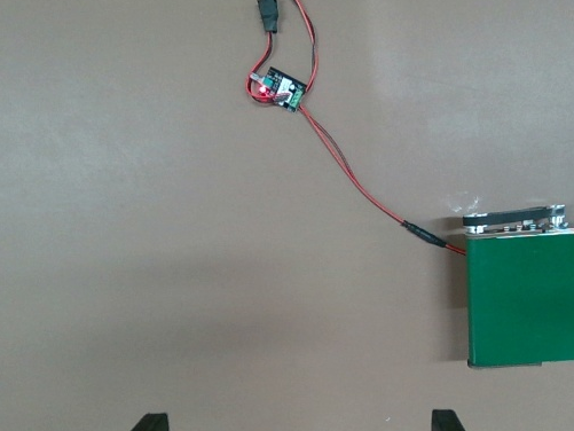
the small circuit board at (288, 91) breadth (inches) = 1.4
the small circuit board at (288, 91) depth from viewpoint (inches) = 20.5
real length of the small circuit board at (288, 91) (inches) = 2.0
